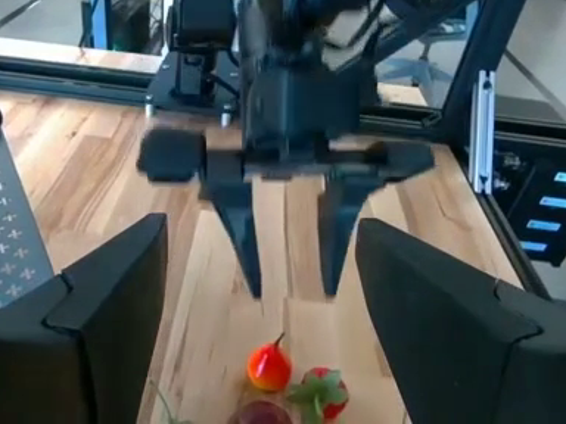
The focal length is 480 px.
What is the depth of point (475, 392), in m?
0.07
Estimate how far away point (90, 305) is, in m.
0.07
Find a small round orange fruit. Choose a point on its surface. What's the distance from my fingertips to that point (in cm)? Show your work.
Where the fingertips would meet: at (265, 246), depth ≈ 11.0 cm
Small round orange fruit: at (268, 362), depth ≈ 34.5 cm
Forward = object depth - fingertip depth = 34.5 - 11.0 = 23.5 cm
Right of the fingertips ≈ 2.4 cm
Down from the fingertips ≈ 12.6 cm
Straight-line distance = √(forward² + right² + down²) = √(23.5² + 2.4² + 12.6²) = 26.8 cm
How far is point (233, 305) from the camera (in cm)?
41.8
